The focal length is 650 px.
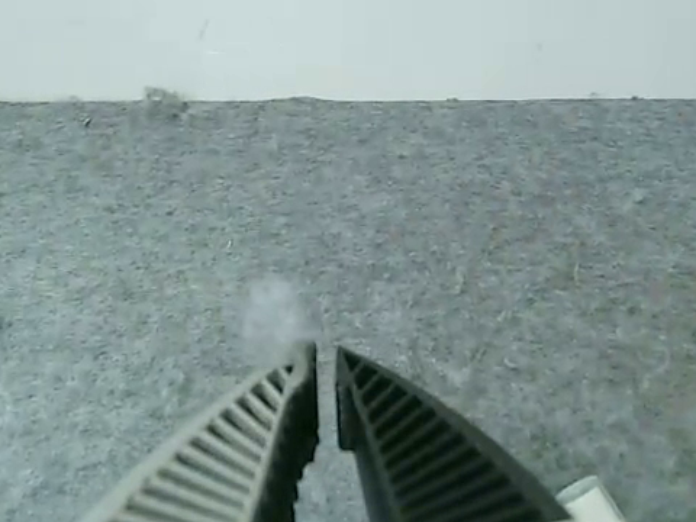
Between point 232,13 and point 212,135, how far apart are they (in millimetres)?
81

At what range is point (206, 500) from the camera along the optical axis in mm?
87

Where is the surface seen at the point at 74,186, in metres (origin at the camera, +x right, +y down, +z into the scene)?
(-0.169, -0.046, 0.417)

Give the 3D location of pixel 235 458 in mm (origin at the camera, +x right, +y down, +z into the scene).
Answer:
(-16, 28, 94)

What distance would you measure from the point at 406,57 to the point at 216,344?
24.4 cm

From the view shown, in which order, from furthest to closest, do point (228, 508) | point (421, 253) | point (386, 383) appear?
point (421, 253), point (386, 383), point (228, 508)

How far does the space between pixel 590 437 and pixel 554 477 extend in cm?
2.5

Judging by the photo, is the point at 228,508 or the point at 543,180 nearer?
the point at 228,508

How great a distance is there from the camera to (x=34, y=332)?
0.331 m

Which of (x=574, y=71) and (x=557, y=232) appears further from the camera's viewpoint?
(x=574, y=71)

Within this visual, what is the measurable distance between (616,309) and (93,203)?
0.991 ft

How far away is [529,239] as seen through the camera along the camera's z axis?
351 millimetres

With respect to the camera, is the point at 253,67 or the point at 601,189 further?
the point at 253,67

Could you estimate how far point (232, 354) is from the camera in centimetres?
31.0

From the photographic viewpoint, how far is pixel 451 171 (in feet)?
1.313

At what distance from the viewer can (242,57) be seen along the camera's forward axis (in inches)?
18.07

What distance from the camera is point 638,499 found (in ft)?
0.798

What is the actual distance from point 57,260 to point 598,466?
11.50 inches

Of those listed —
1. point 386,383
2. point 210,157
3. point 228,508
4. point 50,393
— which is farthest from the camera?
point 210,157

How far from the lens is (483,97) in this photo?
45.8 centimetres

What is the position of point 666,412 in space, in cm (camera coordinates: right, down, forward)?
(13.3, 6.3, 26.8)

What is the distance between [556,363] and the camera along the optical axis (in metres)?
0.291

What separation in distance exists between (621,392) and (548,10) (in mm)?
256
